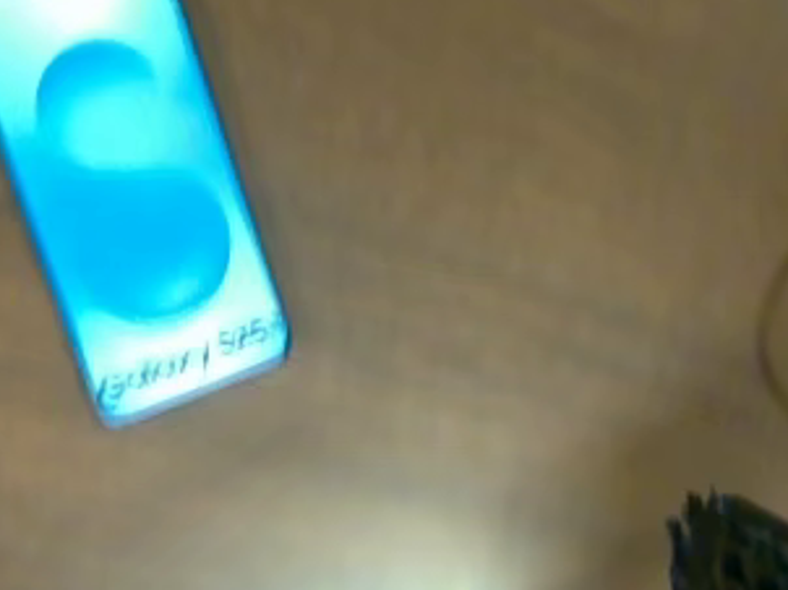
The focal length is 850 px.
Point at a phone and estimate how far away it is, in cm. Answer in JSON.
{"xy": [84, 66], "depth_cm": 29.5}
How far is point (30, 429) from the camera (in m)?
0.305
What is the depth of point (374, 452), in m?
0.342
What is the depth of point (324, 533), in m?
0.338
